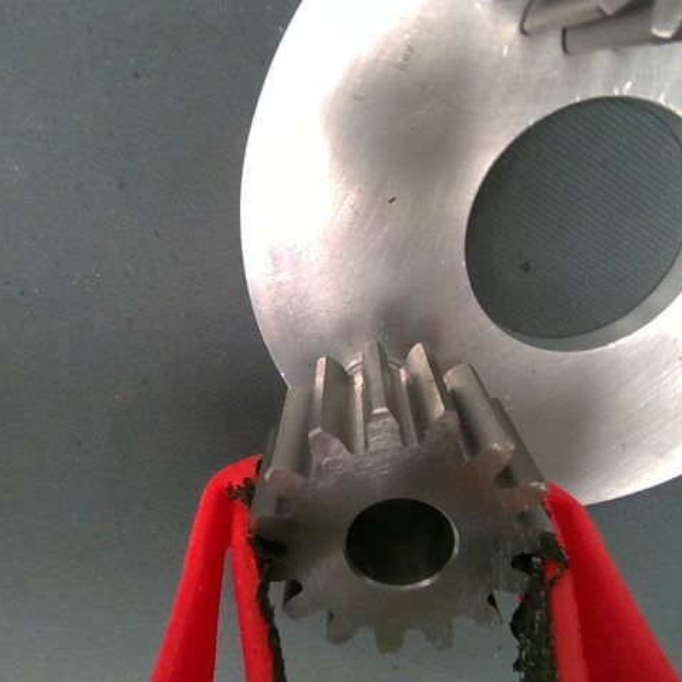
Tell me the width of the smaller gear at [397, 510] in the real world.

1.5 inches

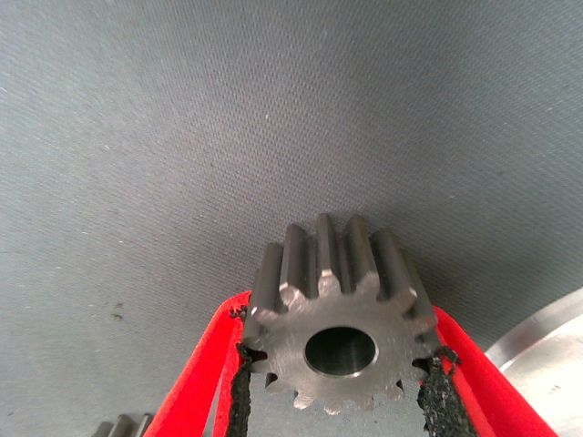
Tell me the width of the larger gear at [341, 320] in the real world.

1.4 inches

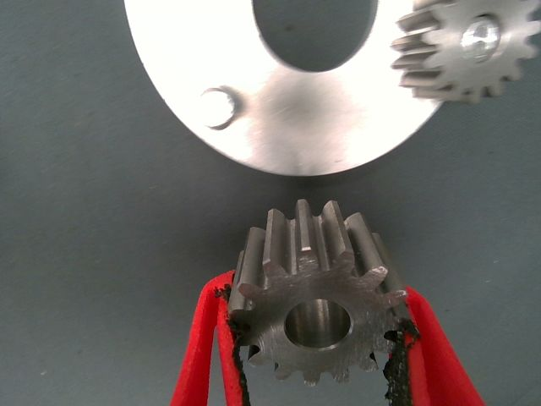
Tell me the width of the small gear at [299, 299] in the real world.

1.4 inches

